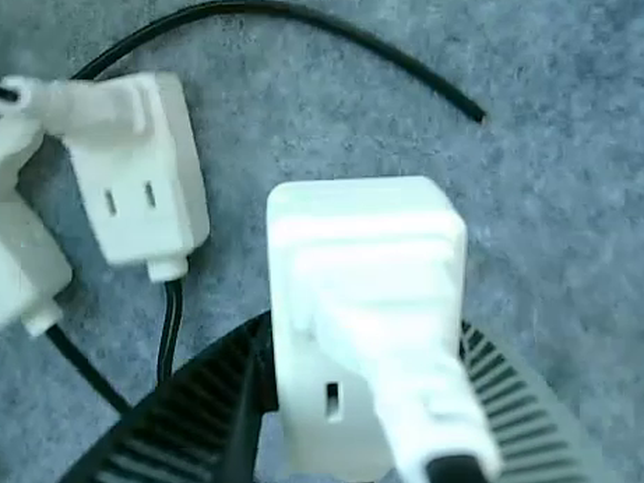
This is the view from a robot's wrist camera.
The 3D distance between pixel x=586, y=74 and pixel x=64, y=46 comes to 14.9 centimetres.
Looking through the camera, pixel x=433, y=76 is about 17.2 centimetres away.
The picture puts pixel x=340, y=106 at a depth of 18.0 centimetres.
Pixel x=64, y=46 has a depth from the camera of 19.1 centimetres.
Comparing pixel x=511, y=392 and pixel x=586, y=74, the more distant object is pixel x=586, y=74.
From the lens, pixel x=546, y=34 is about 16.6 centimetres away.
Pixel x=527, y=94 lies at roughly 17.0 centimetres from the camera.
